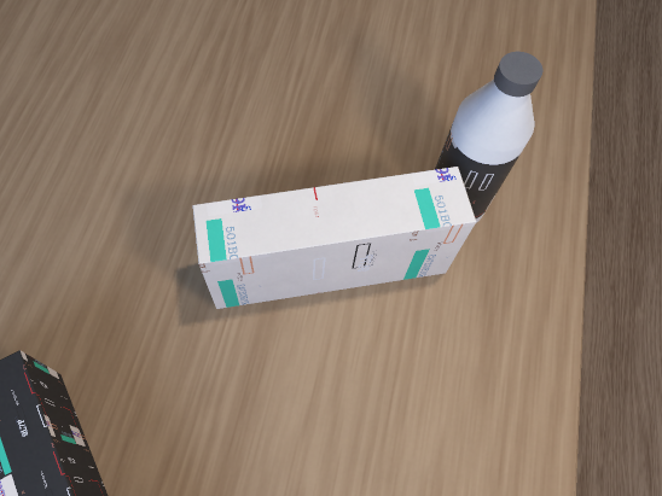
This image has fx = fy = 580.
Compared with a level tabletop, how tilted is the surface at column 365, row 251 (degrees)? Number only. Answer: 90
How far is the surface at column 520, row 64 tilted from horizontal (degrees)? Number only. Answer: 0
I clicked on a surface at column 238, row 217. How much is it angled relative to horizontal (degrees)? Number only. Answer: 0
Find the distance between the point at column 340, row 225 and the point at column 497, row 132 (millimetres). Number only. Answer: 137
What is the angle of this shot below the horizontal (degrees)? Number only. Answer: 65
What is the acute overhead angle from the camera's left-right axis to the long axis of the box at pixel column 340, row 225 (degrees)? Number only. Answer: 11
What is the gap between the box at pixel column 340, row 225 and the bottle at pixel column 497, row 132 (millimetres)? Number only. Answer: 7
